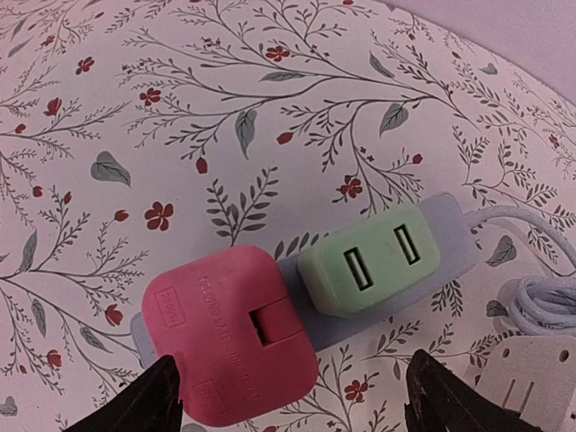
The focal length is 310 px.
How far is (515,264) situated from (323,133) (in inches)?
6.29

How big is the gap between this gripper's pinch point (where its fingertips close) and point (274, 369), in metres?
0.013

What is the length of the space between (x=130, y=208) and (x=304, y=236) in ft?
0.323

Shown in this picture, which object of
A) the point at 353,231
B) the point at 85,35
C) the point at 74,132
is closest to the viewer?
the point at 353,231

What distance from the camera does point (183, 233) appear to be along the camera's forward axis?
0.156 metres

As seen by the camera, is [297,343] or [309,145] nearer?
[297,343]

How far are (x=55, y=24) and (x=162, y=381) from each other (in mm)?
307

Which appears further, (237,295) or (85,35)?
(85,35)

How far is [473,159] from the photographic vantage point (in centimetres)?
18.8

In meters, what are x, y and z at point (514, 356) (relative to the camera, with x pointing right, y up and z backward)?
(0.116, -0.074, -0.117)

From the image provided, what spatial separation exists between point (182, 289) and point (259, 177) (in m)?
0.081

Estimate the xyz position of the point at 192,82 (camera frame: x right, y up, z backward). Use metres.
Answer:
(-0.063, 0.086, -0.180)

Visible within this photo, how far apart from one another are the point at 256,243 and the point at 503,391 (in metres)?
0.152

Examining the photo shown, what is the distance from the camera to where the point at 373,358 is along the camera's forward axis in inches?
5.87

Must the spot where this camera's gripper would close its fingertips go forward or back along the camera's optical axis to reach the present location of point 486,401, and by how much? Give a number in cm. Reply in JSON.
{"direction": "back", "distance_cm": 3.7}

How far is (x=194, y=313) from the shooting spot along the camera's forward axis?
0.104 meters

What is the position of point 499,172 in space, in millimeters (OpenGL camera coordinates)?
(154, 31, -188)

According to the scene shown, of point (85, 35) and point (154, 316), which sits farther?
point (85, 35)

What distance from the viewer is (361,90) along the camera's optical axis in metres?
0.191

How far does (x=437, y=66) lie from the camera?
20.7cm

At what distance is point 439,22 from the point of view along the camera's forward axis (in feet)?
0.727

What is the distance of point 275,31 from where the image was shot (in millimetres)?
198

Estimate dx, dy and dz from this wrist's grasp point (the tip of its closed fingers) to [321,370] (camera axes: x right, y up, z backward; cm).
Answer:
(1.6, -2.8, -5.2)

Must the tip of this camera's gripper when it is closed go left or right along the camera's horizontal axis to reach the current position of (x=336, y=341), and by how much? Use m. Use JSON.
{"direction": "right", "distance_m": 0.020}

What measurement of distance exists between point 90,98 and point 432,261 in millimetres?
221

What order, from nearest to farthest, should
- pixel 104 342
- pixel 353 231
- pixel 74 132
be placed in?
pixel 353 231 → pixel 104 342 → pixel 74 132

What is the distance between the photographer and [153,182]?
0.161m
